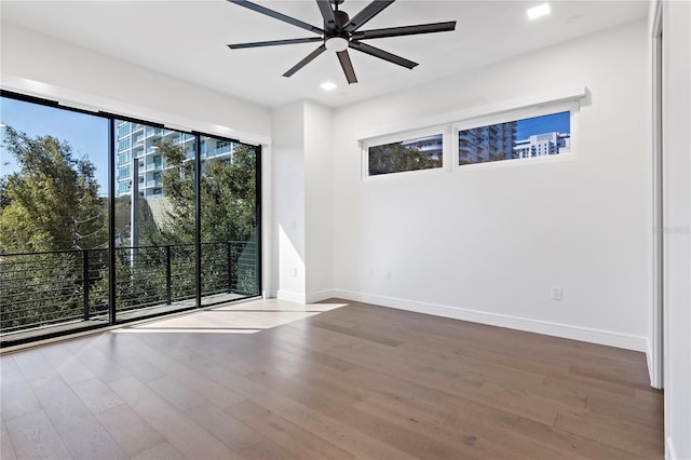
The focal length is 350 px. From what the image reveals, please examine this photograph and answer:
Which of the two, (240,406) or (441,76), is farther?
(441,76)

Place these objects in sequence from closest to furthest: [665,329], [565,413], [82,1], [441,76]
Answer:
[665,329]
[565,413]
[82,1]
[441,76]

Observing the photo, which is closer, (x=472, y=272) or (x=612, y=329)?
(x=612, y=329)

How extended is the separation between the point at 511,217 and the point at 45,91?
4.60 metres

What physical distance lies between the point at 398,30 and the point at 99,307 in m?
3.91

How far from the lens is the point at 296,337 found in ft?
11.3

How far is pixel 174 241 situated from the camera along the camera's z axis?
438cm

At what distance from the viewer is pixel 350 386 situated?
2404 millimetres

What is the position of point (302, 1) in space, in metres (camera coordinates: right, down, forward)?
(-0.33, -1.77, 2.74)

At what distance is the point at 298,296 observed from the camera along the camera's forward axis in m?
4.95

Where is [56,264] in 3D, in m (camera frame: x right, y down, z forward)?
(-2.82, 0.33, 3.44)

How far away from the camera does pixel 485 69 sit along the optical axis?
12.6 feet

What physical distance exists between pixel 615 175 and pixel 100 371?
449cm

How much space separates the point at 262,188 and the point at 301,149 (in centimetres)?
86

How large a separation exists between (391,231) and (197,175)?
8.53 feet

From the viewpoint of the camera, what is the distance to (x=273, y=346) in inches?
126

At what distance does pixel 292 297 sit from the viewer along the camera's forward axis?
5020 millimetres

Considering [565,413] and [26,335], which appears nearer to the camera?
[565,413]

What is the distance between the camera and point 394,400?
7.23ft

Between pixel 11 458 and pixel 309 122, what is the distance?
431 cm

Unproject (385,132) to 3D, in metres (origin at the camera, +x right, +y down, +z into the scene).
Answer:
(0.53, -1.28, 4.61)

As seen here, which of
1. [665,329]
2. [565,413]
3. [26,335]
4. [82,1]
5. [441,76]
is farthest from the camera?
[441,76]

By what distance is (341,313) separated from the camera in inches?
170
